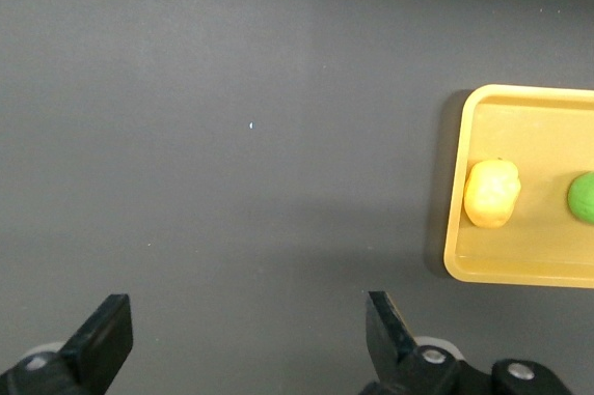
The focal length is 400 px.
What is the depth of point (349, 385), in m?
0.583
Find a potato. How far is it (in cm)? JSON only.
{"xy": [492, 194], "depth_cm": 48.6}
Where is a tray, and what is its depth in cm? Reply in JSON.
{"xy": [521, 272], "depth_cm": 54.4}
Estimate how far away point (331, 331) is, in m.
0.572
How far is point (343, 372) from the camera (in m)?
0.581
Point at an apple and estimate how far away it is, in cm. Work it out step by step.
Location: (588, 198)
Edge pixels: (585, 173), (585, 222)
Apparent span = 222 - 173 = 49 px
Physical span ≈ 6.4 cm
Distance = focal length * physical span / apparent span = 400 * 6.4 / 49 = 52.2 cm
